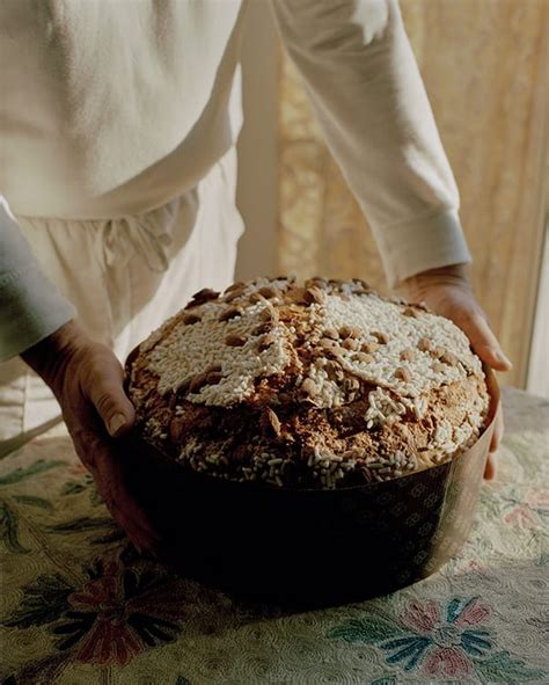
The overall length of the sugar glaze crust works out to 270 millimetres.
